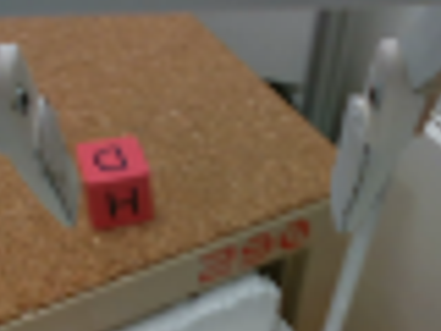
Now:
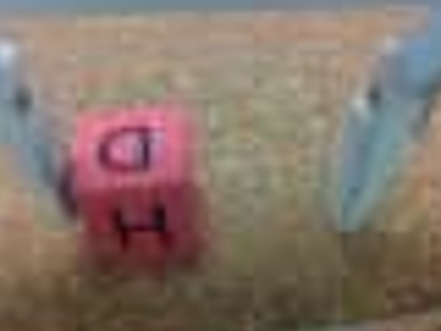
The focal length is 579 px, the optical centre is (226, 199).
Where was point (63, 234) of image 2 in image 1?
[69, 219]
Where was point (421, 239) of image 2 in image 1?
[271, 183]
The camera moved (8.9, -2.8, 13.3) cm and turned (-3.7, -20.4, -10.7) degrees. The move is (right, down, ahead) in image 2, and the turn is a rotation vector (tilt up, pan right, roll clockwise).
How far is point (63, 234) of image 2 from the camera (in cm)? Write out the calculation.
Same point in image 1: (69, 219)
Lens distortion: small
Without the rotation = (69, 219) rotated by (3.7, 20.4, 10.7) degrees = (280, 172)
Disparity in x = 280 − 63 = 217 px
Pixels from centre = 280 − 226 = 54 px
Depth = (focal length × move right − pixels from centre × move ahead) ÷ disparity = (579 × 8.9 − 54 × 13.3) ÷ 217 = (5153.1 − 718.2) ÷ 217 = 4434.9 ÷ 217 = 20.4 cm
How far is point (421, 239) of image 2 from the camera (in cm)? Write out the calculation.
Same point in image 1: (271, 183)
Lens distortion: small
Without the rotation = (271, 183) rotated by (3.7, 20.4, 10.7) degrees = (500, 172)
Disparity in x = 500 − 421 = 79 px
Pixels from centre = 500 − 226 = 274 px
Depth = (focal length × move right − pixels from centre × move ahead) ÷ disparity = (579 × 8.9 − 274 × 13.3) ÷ 79 = (5153.1 − 3644.2) ÷ 79 = 1508.9 ÷ 79 = 19.1 cm
